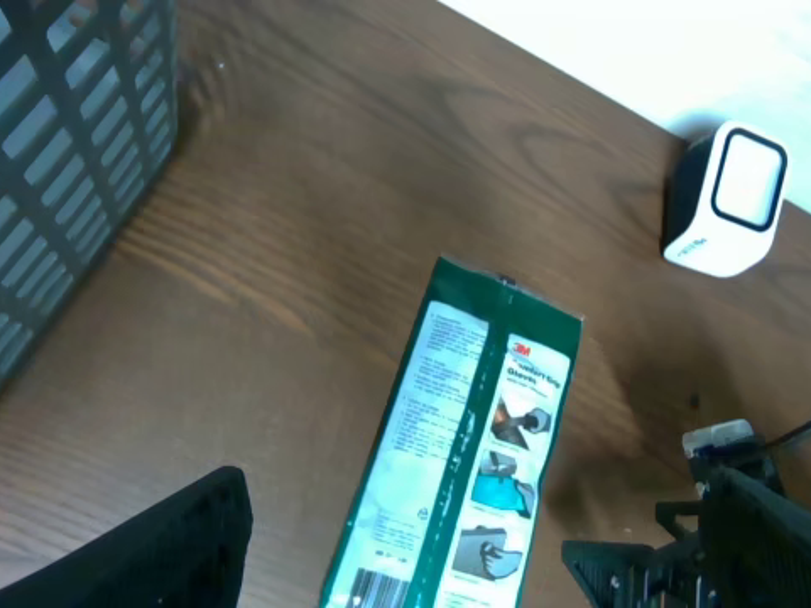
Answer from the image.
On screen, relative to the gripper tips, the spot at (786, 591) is lower.
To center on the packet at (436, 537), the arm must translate left.
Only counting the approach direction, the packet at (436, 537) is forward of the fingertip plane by 20 cm.
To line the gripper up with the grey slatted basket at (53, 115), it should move 16 cm to the left and 5 cm up.
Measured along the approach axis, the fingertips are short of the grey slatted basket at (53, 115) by 15 cm.
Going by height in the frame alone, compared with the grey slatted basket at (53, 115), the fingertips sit lower.
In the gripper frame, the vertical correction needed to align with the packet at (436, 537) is 24 cm down.
